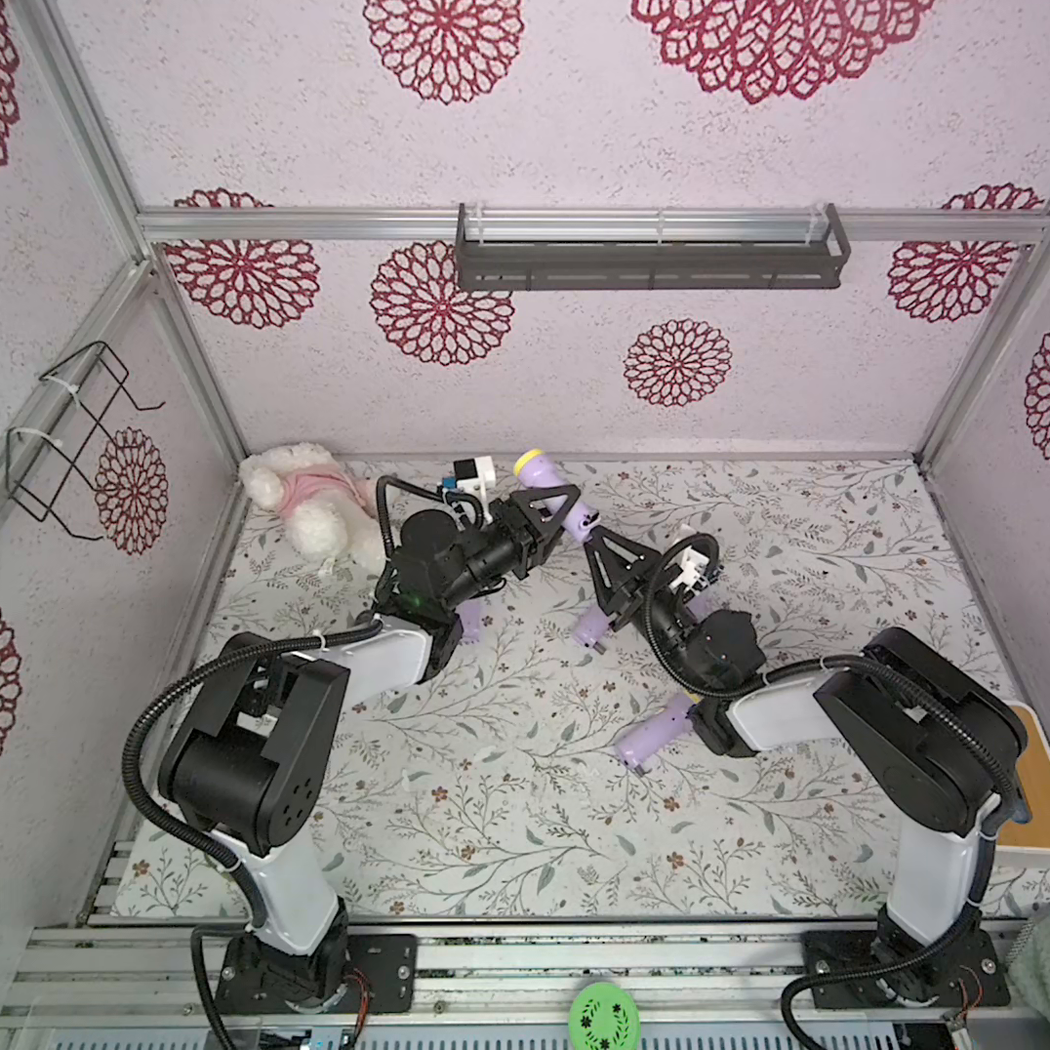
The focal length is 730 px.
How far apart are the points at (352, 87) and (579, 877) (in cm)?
93.5
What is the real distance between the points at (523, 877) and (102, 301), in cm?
85.6
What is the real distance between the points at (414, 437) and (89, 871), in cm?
75.2
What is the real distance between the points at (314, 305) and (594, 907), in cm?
87.6
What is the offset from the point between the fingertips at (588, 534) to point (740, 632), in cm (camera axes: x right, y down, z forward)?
14.1, 9.5, -11.9
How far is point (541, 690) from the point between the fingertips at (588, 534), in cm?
25.7
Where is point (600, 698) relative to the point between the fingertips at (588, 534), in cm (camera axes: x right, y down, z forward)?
2.2, 21.8, 13.7
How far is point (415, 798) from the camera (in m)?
0.87
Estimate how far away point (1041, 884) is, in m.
0.81
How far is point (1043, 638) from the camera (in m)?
1.01
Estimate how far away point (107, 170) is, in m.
0.87
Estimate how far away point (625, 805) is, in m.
0.87
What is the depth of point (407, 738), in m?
0.92
